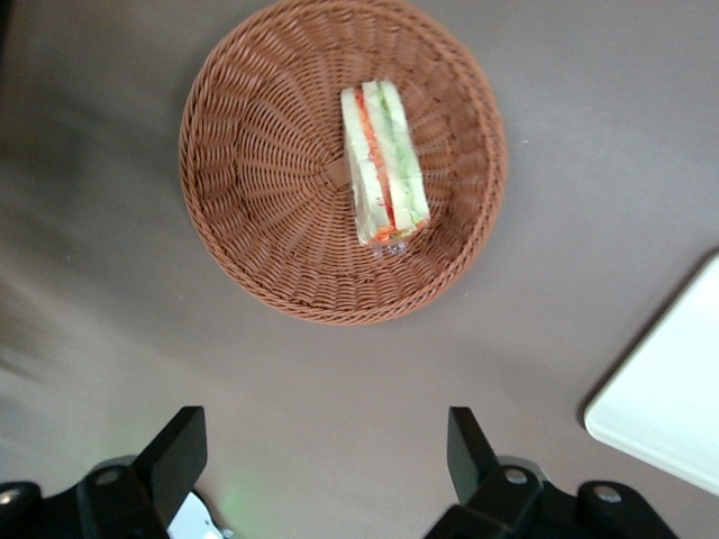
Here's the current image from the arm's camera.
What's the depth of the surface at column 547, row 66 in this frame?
Around 39.3 centimetres.
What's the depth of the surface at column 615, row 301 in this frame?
Around 46.7 centimetres.
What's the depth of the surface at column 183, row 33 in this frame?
Around 40.6 centimetres.
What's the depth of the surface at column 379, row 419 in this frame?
Around 54.8 centimetres.
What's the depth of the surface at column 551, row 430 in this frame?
Around 53.3 centimetres.
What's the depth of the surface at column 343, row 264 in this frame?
Around 46.1 centimetres.
